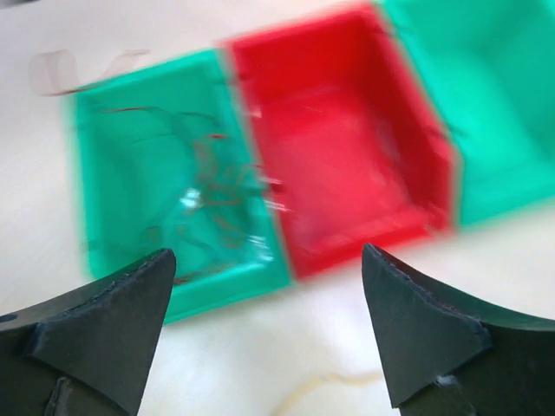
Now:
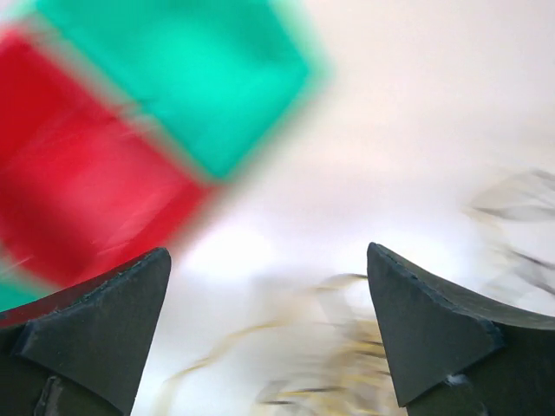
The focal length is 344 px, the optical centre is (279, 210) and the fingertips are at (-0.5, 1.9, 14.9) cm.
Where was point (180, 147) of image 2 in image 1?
[459, 181]
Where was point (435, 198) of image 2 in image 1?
out of view
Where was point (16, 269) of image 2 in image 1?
[274, 212]
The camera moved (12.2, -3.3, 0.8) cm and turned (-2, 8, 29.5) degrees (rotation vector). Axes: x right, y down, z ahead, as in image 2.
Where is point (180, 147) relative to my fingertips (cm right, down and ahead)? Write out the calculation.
Match in image 1: (459, 181)
Lens distortion: small
Corrected for the turn = (459, 181) rotated by (2, -8, -29.5) degrees = (367, 102)
Parallax in x = 367 − 180 = 187 px
Pixels from centre = 367 − 279 = 88 px
Depth = (focal length × move right − pixels from centre × move ahead) ÷ parallax = (344 × 12.2 − 88 × 0.8) ÷ 187 = (4196.8 − 70.4) ÷ 187 = 4126.4 ÷ 187 = 22.1 cm
Right of the camera = (x − centre x) × depth ÷ focal length = (180 − 279) × 22.1 ÷ 344 = -6.4 cm
Down from the camera = (y − centre y) × depth ÷ focal length = (147 − 210) × 22.1 ÷ 344 = -4.0 cm
From the fingertips = (right, down, depth) − fingertips = (-6.4, -4.0, 22.1) − (-0.5, 1.9, 14.9) = (-5.9, -5.9, 7.2) cm
Is that point where the fingertips would close? no
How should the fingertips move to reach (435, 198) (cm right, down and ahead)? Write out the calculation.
Match in image 1: out of view, so can't triangulate
Depth by eye ≈ 26.3 cm
Right of the camera ≈ 12.1 cm
Down from the camera ≈ -1.0 cm
From the fingertips = (right, down, depth) − fingertips = (12.1, -1.0, 26.3) − (-0.5, 1.9, 14.9) = (12.6, -2.9, 11.4) cm
Is that point where the fingertips would close? no
